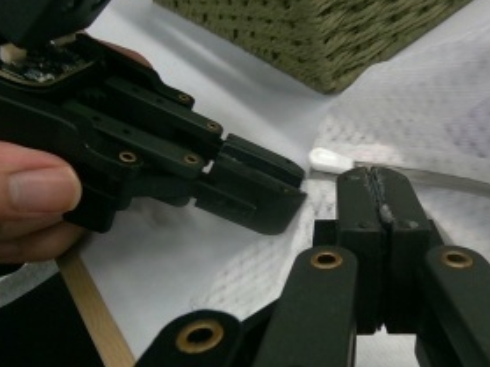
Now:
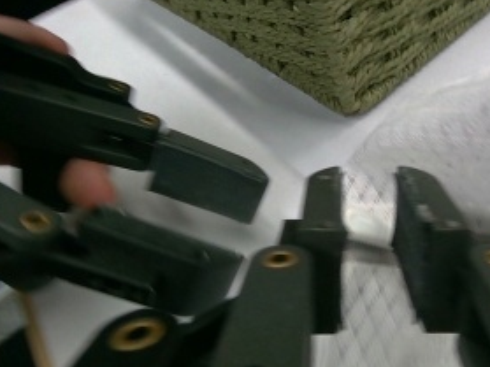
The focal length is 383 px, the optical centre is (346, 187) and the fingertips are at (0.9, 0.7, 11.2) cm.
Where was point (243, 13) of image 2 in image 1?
[245, 13]
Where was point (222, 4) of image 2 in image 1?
[227, 7]
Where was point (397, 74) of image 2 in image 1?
[365, 63]
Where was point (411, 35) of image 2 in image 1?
[376, 34]
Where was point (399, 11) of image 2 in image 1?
[367, 13]
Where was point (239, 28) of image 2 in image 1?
[241, 27]
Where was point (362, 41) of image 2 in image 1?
[338, 33]
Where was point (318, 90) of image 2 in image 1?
[303, 73]
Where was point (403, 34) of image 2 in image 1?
[370, 31]
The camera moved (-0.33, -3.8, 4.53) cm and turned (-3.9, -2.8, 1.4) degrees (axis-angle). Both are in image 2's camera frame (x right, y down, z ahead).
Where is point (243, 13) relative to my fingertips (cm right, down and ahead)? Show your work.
Match in image 1: (245, 13)
Lens distortion: small
Corrected for the turn = (245, 13) rotated by (3.9, 2.8, -1.4) degrees = (257, -15)
Parallax in y = -15 − 13 = -28 px
Pixels from centre = -15 − 187 = -202 px
Depth = (focal length × move down − pixels from centre × move ahead) / parallax = (383 × (-3.8) − (-202) × 4.53) / (-28) = (-1455.4 − (-915.06)) / (-28) = -540.34 / (-28) = 19.3 cm
Right of the camera = (x − centre x) × depth / focal length = (243 − 346) × 19.3 / 383 = -5.2 cm
Down from the camera = (y − centre y) × depth / focal length = (13 − 187) × 19.3 / 383 = -8.8 cm
From the fingertips = (right, down, depth) − fingertips = (-5.2, -8.8, 19.3) − (0.9, 0.7, 11.2) = (-6.1, -9.5, 8.1) cm
If I closed now, would that point be between the fingertips? no
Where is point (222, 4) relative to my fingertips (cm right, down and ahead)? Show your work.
Match in image 1: (227, 7)
Lens distortion: small
Corrected for the turn = (227, 7) rotated by (3.9, 2.8, -1.4) degrees = (239, -20)
Parallax in y = -20 − 4 = -24 px
Pixels from centre = -20 − 187 = -207 px
Depth = (focal length × move down − pixels from centre × move ahead) / parallax = (383 × (-3.8) − (-207) × 4.53) / (-24) = (-1455.4 − (-937.71)) / (-24) = -517.69 / (-24) = 21.6 cm
Right of the camera ≈ -7.1 cm
Down from the camera ≈ -10.4 cm
From the fingertips = (right, down, depth) − fingertips = (-7.1, -10.4, 21.6) − (0.9, 0.7, 11.2) = (-8.0, -11.1, 10.4) cm
If I closed now, would that point be between the fingertips? no
